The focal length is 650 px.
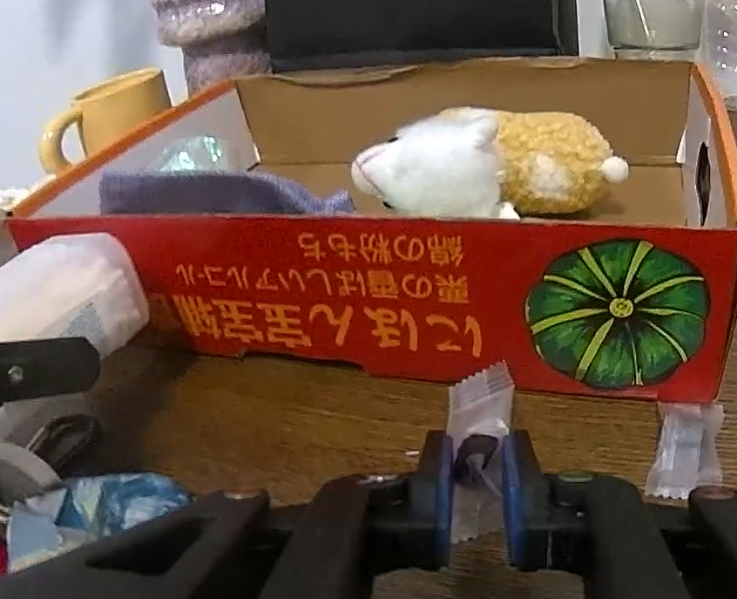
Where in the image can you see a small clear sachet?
(477, 415)

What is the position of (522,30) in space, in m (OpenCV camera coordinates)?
(0.110, -0.202, 0.446)

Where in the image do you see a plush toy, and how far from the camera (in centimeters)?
[476, 166], 26.2 centimeters

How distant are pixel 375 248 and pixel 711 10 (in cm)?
40.3

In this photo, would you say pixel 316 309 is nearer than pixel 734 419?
No

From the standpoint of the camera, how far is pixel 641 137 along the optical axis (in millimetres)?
374

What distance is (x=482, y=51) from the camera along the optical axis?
1.544 ft

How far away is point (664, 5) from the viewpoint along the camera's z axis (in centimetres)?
44.2

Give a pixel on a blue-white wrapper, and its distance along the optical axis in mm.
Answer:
(101, 507), 173 mm

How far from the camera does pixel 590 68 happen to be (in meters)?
0.363

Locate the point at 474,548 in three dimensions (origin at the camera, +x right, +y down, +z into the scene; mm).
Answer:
(29, 73, 178)

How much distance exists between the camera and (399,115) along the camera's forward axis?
1.412 ft

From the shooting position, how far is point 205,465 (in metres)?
0.229

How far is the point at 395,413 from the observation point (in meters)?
0.234

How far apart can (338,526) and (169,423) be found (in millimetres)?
190

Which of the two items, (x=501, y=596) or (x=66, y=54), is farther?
(x=66, y=54)

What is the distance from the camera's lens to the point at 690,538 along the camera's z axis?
0.078m

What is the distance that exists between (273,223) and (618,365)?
0.420 ft

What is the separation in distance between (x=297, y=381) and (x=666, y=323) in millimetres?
145
